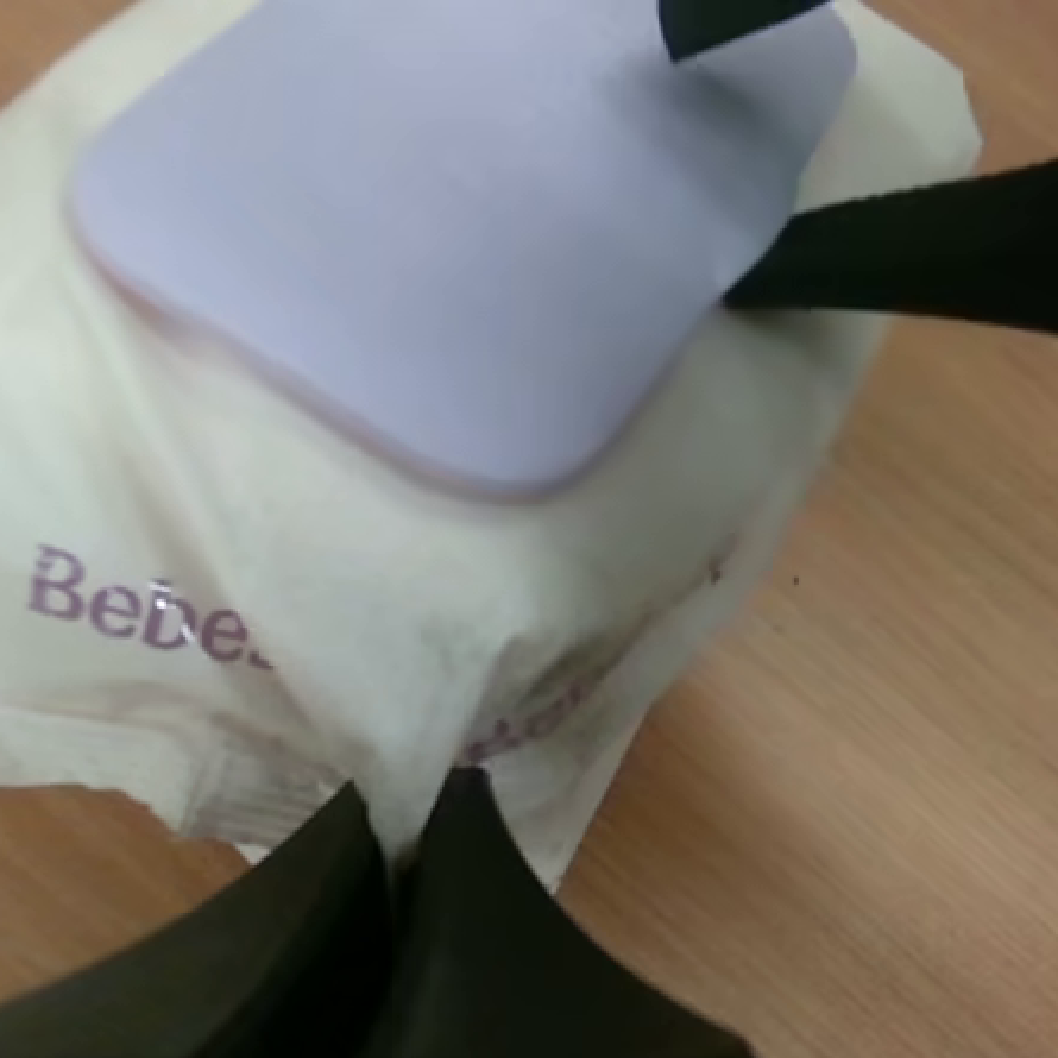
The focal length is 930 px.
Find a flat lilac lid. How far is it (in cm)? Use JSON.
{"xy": [462, 215], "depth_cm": 10.6}
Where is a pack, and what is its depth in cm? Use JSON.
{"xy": [105, 574], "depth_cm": 10.0}
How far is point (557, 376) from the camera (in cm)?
10.4
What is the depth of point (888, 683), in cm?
18.8
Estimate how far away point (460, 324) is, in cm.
10.1
